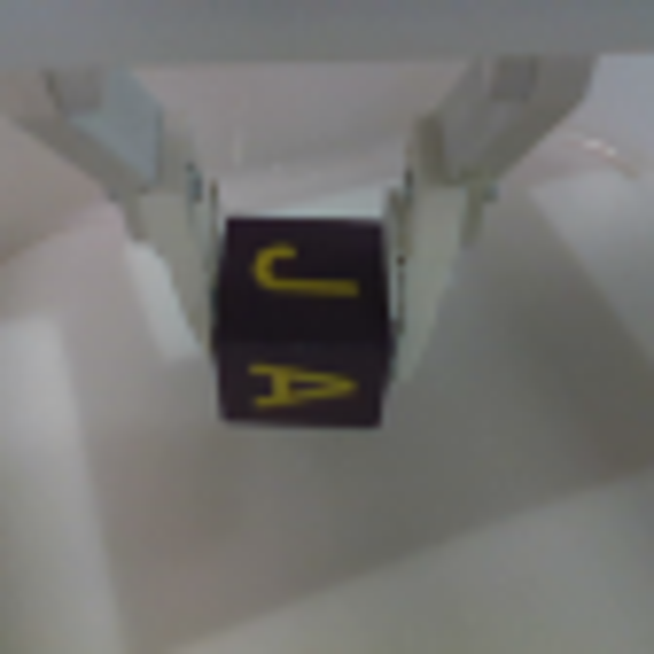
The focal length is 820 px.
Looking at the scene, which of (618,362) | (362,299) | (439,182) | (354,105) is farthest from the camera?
(354,105)

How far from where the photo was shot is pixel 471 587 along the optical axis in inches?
7.36

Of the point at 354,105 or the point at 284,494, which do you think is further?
the point at 354,105

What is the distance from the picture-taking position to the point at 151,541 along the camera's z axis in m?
0.197

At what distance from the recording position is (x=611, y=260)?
0.250 meters

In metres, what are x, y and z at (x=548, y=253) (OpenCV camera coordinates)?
(0.066, -0.023, 0.252)

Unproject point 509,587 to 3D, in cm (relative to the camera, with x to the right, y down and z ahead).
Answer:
(4.0, 5.9, 18.7)

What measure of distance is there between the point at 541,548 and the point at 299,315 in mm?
80

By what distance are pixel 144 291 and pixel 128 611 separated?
0.097 m

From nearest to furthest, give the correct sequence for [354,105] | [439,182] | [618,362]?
[439,182], [618,362], [354,105]

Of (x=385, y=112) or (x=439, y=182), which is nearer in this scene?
(x=439, y=182)

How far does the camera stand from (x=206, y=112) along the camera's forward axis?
0.260 m

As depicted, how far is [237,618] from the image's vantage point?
184 mm

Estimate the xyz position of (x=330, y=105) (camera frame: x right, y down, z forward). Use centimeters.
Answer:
(-0.1, -7.4, 27.3)

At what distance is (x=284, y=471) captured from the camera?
207 millimetres

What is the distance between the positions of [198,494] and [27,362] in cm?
6.7

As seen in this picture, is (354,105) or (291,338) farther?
(354,105)

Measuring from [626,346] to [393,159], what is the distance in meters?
0.103

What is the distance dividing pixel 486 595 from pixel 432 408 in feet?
0.167

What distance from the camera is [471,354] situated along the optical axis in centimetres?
22.8

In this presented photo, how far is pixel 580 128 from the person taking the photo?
28.9 cm

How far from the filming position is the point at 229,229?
0.181 metres

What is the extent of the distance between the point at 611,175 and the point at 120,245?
16.2 centimetres
